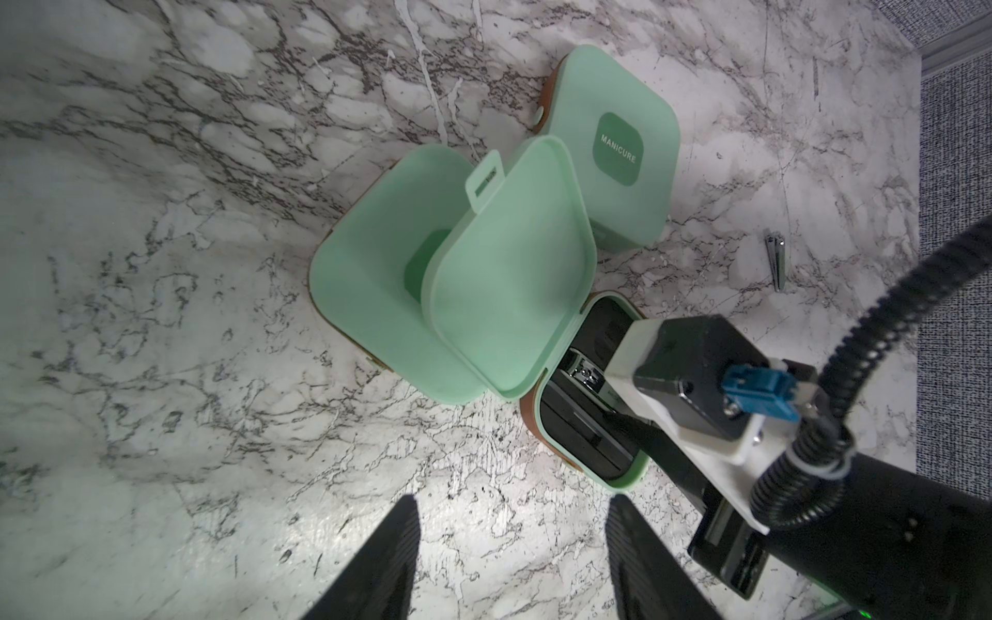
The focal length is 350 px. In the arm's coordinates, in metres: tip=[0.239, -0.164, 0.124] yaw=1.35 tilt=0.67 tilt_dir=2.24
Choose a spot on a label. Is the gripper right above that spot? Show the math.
Label: pixel (618, 147)
Going straight down, the gripper lands at: (416, 417)
Offset right in the picture ≈ 0.123 m
Offset up in the picture ≈ 0.159 m
Picture right, in the arm's axes = (cos(yaw), sin(yaw)) = (cos(1.35), sin(1.35)) = (0.219, 0.976)
Picture up, in the arm's axes = (-sin(yaw), cos(yaw)) = (-0.976, 0.219)
Move = offset right × picture right + offset up × picture up = 0.123 × (0.219, 0.976) + 0.159 × (-0.976, 0.219) = (-0.128, 0.155) m
Goal = tip + move = (0.239, -0.164) + (-0.128, 0.155) = (0.111, -0.009) m
Distance to move = √((-0.128)² + 0.155²) = 0.201 m
Lined up (within 0.02 m)? 0.201 ≥ 0.02, so no
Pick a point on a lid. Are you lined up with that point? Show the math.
Lid: pixel (511, 269)
Going straight down, the gripper lands at: (416, 417)
Offset right in the picture ≈ 0.032 m
Offset up in the picture ≈ 0.073 m
Picture right, in the arm's axes = (cos(yaw), sin(yaw)) = (cos(1.35), sin(1.35)) = (0.219, 0.976)
Picture up, in the arm's axes = (-sin(yaw), cos(yaw)) = (-0.976, 0.219)
Move = offset right × picture right + offset up × picture up = 0.032 × (0.219, 0.976) + 0.073 × (-0.976, 0.219) = (-0.064, 0.047) m
Goal = tip + move = (0.239, -0.164) + (-0.064, 0.047) = (0.175, -0.117) m
Distance to move = √((-0.064)² + 0.047²) = 0.079 m
Lined up (within 0.02 m)? 0.079 ≥ 0.02, so no
